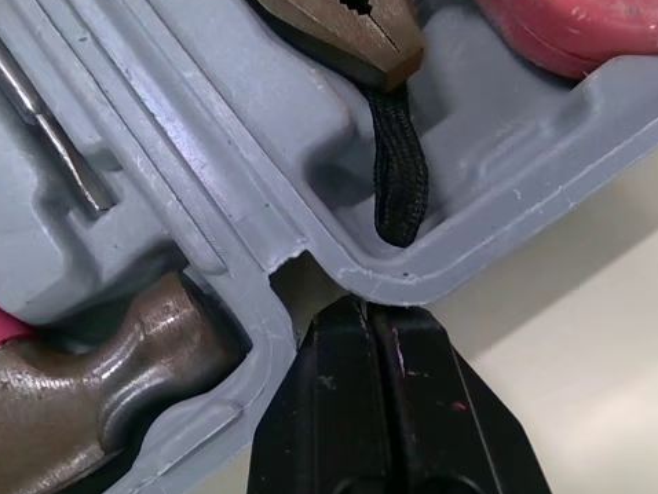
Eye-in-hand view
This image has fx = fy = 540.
**Find the depth of the open tool case at 523,145.**
approximately 9.5 cm

**Please give distance of the hammer at 54,405 from the open tool case at 523,145.**
approximately 9.2 cm

**Depth estimate for the hammer at 54,405, please.**
approximately 8.8 cm

**For this image, determine the depth of the spot at 377,235.**
approximately 9.3 cm

**camera to the spot at 333,226 distance pls**
approximately 8.8 cm

**Compute the depth of the spot at 337,160 in camera coordinates.**
approximately 9.5 cm

**Report the depth value at the spot at 545,114.**
approximately 9.7 cm

**distance camera the spot at 94,50**
approximately 10.0 cm

